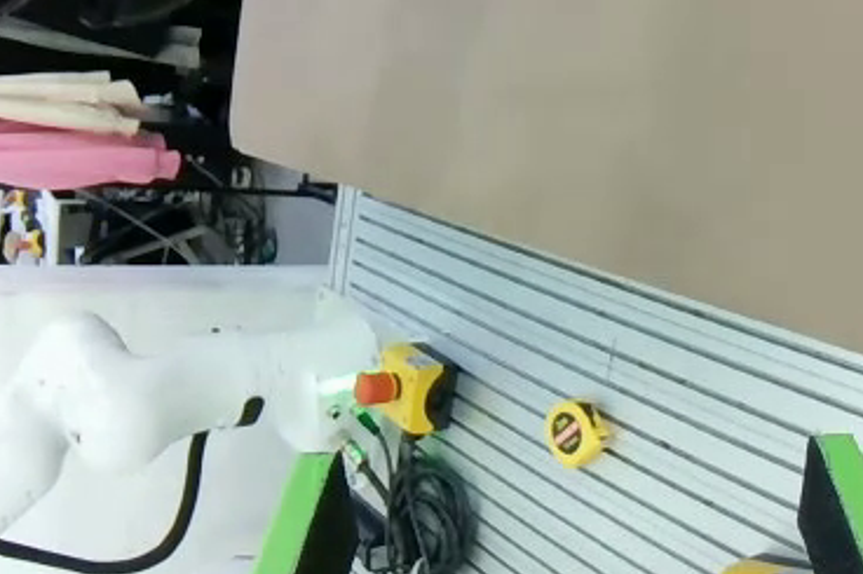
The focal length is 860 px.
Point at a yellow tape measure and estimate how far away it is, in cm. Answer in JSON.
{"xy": [575, 425], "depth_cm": 77.1}
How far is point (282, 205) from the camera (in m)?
3.082
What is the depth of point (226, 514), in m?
1.855
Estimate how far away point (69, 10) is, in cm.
157.9
